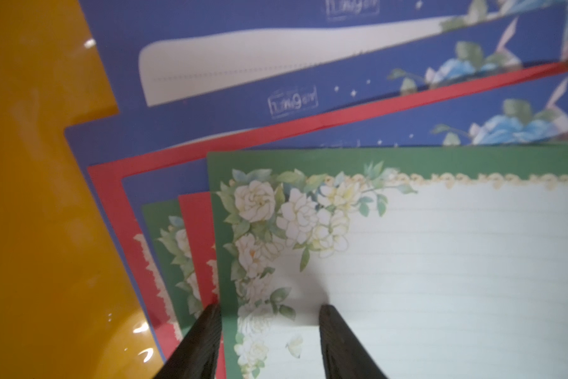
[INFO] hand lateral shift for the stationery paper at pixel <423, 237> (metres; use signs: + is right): +0.06
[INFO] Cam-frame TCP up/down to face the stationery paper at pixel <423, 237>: up
